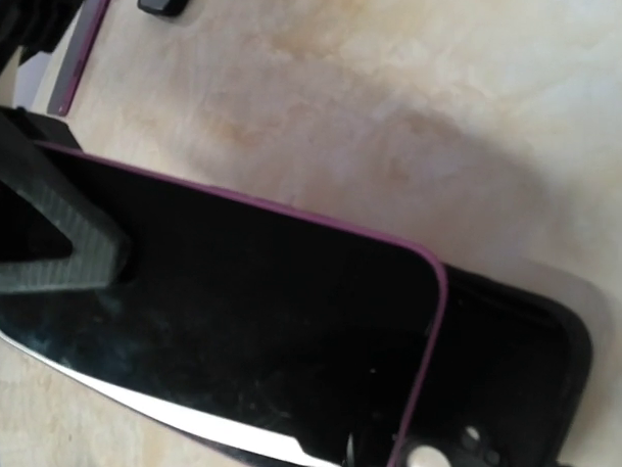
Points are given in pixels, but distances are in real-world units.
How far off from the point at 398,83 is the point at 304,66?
0.058m

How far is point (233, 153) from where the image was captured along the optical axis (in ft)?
0.836

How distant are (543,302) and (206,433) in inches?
3.89

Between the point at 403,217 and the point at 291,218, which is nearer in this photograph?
the point at 291,218

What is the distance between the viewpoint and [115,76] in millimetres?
410

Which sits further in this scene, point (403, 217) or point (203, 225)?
point (403, 217)

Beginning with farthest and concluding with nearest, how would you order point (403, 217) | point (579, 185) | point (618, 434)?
point (403, 217)
point (579, 185)
point (618, 434)

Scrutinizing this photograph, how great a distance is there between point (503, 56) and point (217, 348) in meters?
0.127

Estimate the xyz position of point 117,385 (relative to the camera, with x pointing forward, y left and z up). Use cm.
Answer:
(14.8, 5.8, -4.6)

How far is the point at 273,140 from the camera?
234 mm

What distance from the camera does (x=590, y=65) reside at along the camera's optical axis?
137 millimetres

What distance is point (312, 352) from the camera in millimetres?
129

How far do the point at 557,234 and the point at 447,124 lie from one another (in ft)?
0.179

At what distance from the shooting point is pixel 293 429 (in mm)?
132

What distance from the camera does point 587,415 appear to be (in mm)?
119

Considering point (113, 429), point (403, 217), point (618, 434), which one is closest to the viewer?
point (618, 434)

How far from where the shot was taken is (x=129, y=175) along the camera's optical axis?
14.6cm

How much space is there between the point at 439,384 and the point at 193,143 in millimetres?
198

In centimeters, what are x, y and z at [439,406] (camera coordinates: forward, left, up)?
(14.4, -3.7, -5.0)

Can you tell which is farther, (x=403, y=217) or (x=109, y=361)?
(x=403, y=217)

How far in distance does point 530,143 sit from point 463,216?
1.18 inches

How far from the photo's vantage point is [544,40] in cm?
14.9

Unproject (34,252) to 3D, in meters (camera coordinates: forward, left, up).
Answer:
(0.158, 0.091, -0.006)
